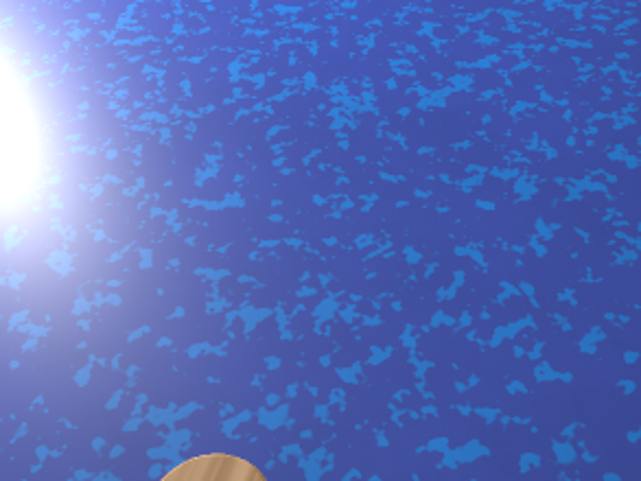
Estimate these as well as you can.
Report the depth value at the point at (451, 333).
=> The camera is 10.8 in from the point at (451, 333).
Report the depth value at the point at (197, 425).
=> The camera is 10.1 in from the point at (197, 425).
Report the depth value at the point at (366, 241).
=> The camera is 12.0 in from the point at (366, 241).
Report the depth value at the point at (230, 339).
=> The camera is 10.9 in from the point at (230, 339).
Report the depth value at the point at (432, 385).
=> The camera is 10.3 in from the point at (432, 385).
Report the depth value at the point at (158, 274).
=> The camera is 11.8 in from the point at (158, 274).
